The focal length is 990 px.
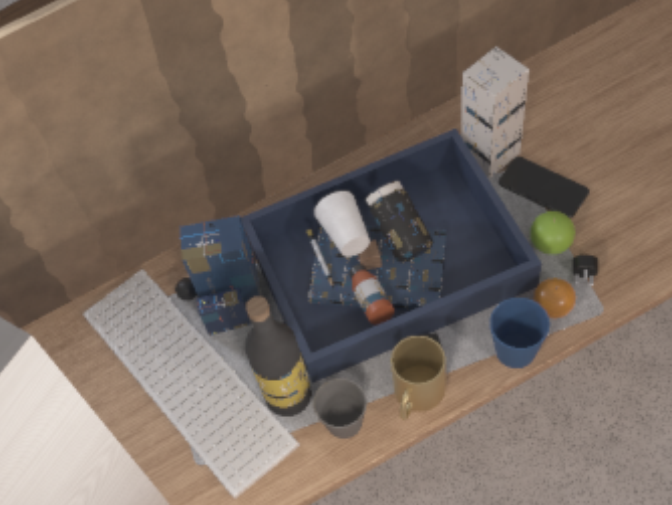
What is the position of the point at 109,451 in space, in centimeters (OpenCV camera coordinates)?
(-29.3, 25.8, 126.2)

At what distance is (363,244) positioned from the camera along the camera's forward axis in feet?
5.313

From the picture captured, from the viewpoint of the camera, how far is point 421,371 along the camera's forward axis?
1576 millimetres

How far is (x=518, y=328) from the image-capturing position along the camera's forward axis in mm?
1583

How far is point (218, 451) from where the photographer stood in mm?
1529

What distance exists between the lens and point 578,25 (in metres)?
2.338

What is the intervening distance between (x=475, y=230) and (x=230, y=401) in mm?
506

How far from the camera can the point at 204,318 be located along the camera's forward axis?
1.599 m

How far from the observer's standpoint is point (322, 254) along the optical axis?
66.28 inches

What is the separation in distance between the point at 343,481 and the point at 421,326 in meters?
0.274

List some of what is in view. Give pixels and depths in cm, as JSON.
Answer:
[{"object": "cup", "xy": [341, 407], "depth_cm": 155.7}, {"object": "keyboard", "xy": [192, 383], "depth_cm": 159.4}, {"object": "bottle", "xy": [276, 361], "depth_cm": 139.8}, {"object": "mug", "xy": [417, 367], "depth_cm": 158.1}]

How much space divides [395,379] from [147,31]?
0.718 m

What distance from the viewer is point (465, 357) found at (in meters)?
1.586

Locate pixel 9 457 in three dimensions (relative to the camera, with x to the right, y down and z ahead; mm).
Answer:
(-358, 225, 1063)
